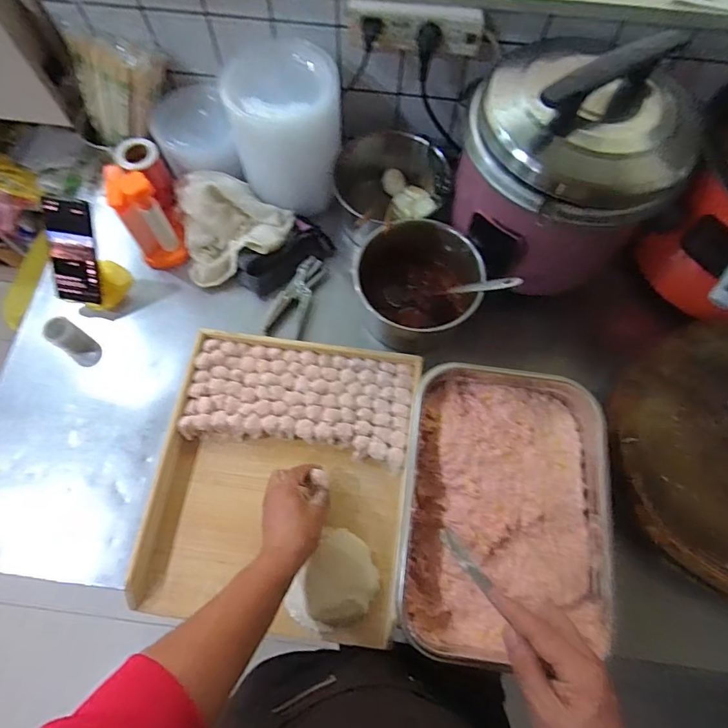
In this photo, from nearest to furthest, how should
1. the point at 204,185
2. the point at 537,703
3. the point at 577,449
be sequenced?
the point at 537,703
the point at 577,449
the point at 204,185

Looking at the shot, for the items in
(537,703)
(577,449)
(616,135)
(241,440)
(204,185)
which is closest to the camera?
(537,703)

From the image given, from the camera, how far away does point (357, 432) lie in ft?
2.145

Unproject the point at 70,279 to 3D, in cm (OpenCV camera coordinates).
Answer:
(-46.0, -13.2, 70.7)

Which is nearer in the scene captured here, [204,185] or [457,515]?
[457,515]

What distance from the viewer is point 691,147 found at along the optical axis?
54.9cm

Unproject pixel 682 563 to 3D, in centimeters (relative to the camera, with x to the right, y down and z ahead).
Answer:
(40.9, 25.7, 58.1)

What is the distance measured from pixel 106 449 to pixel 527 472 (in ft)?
1.991

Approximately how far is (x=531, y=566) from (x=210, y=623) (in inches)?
14.55

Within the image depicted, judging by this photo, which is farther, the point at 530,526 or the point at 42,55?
the point at 42,55

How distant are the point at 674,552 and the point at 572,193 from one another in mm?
477

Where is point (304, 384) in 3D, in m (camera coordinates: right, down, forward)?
(-0.088, 0.031, 0.676)

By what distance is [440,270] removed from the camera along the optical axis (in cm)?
76.6

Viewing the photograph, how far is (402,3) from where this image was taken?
606 millimetres

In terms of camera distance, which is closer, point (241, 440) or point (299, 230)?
point (241, 440)

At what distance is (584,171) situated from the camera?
0.562 metres

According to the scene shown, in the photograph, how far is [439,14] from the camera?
604mm

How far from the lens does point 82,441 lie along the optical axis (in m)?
0.677

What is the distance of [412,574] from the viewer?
1.953 feet

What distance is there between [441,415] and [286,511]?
240 millimetres

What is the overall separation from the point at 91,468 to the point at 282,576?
14.74 inches

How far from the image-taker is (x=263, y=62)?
70.5 centimetres

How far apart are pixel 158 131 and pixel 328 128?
0.309 metres
